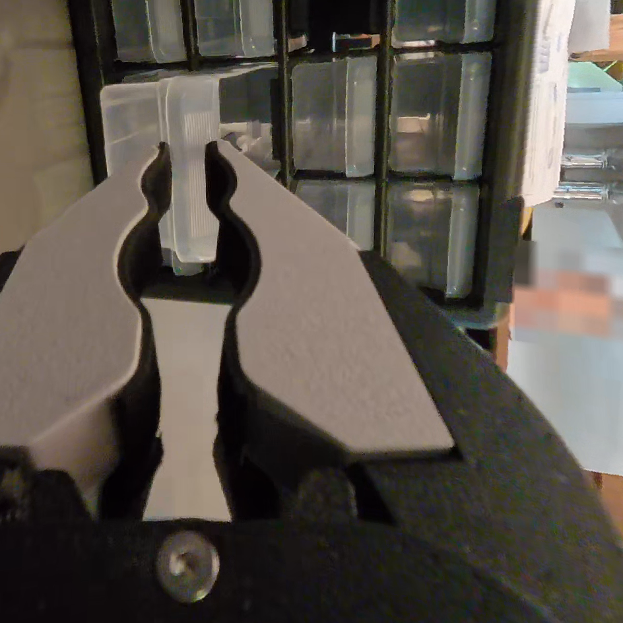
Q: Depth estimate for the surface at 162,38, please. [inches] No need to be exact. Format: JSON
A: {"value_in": 9}
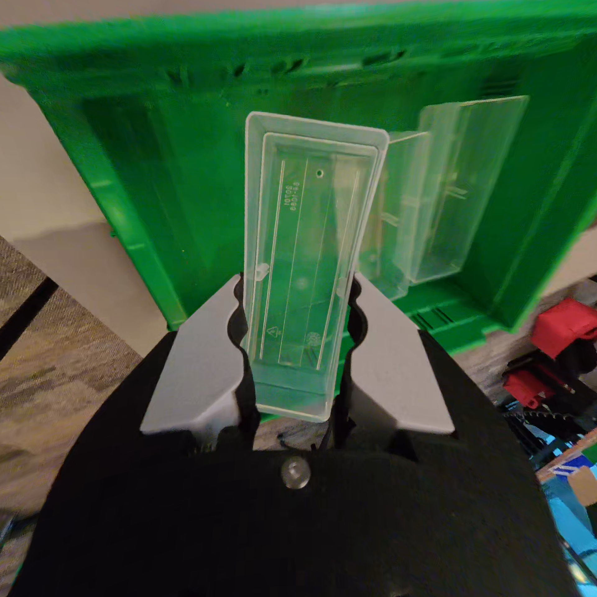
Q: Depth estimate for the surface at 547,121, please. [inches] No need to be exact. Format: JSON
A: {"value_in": 7}
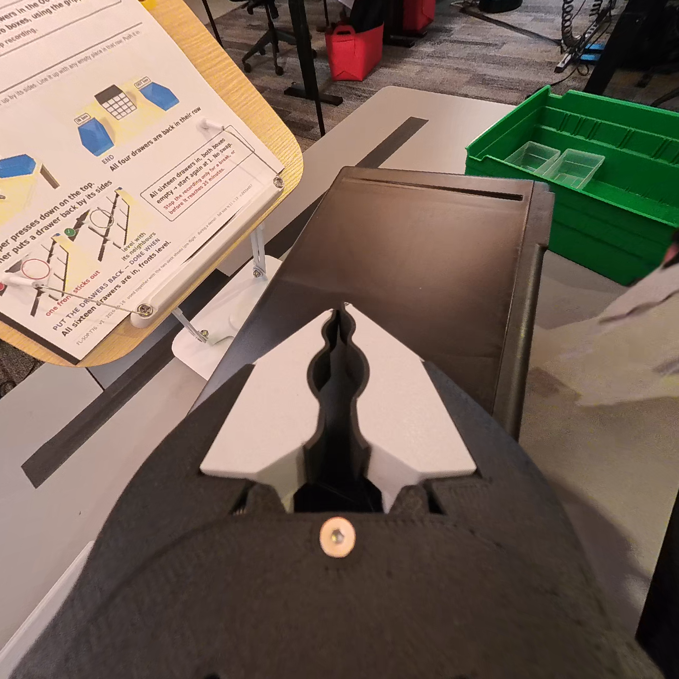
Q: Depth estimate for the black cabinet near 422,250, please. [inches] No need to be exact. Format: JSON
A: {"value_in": 7}
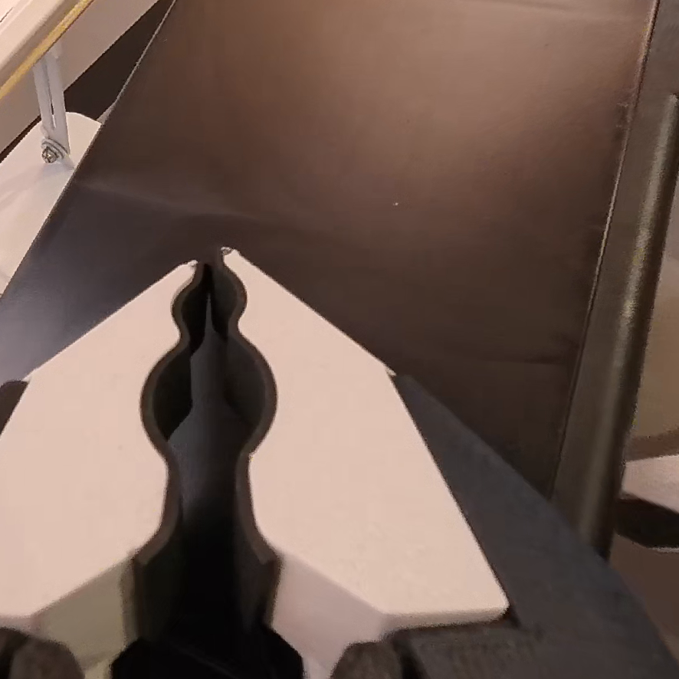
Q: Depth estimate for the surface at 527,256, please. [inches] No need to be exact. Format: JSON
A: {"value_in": 6}
